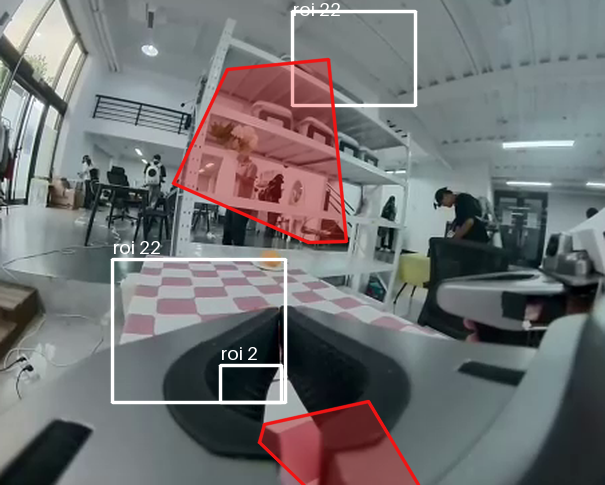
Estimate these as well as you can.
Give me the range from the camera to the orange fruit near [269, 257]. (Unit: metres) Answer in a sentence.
Along the camera's viewing axis, the orange fruit near [269, 257] is 0.81 metres out.
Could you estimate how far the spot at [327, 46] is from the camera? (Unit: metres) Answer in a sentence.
Relative to the camera, the spot at [327, 46] sits at a depth of 1.61 metres.
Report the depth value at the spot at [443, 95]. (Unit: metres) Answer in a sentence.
Relative to the camera, the spot at [443, 95] sits at a depth of 2.11 metres.
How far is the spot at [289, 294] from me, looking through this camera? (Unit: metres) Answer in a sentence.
The z-distance from the camera to the spot at [289, 294] is 0.60 metres.
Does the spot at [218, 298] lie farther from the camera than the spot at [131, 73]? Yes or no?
no
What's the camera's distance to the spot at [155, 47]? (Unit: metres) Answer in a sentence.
The camera sees the spot at [155, 47] at a depth of 2.79 metres.
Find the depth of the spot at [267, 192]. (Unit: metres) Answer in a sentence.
Relative to the camera, the spot at [267, 192] sits at a depth of 5.03 metres.
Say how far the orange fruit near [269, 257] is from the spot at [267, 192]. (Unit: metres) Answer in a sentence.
The Euclidean distance from the orange fruit near [269, 257] to the spot at [267, 192] measures 4.50 metres.
